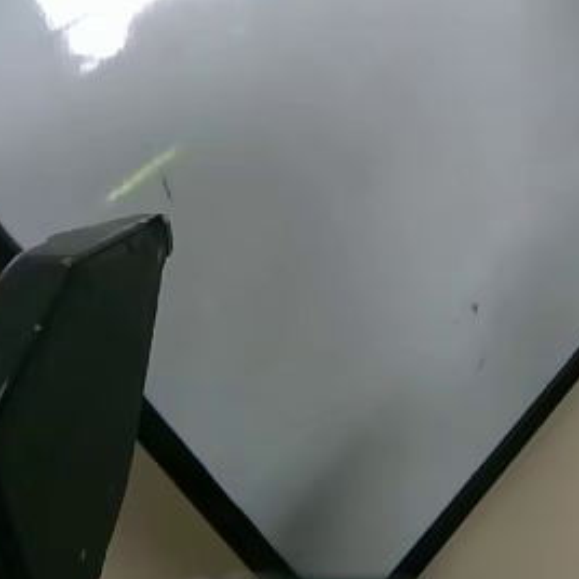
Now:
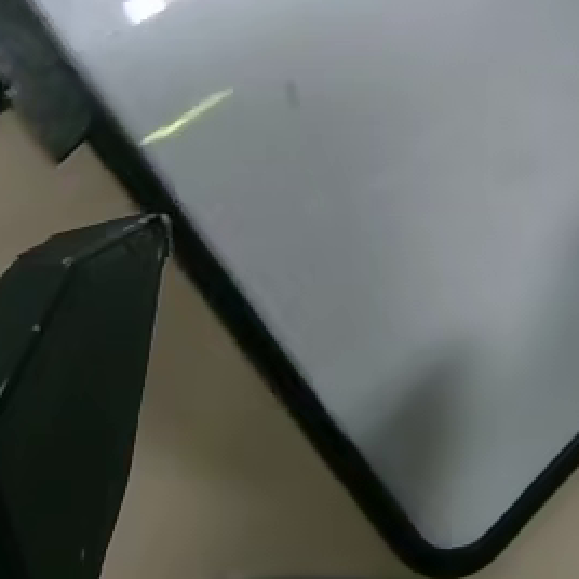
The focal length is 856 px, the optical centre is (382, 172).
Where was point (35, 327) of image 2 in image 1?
on the gripper
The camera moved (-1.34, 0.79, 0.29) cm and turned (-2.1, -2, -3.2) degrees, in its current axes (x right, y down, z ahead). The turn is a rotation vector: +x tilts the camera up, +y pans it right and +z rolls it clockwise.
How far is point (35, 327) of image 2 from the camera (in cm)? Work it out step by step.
Same point in image 1: it moves with the camera, so can't triangulate
Estimated depth ≈ 6.8 cm
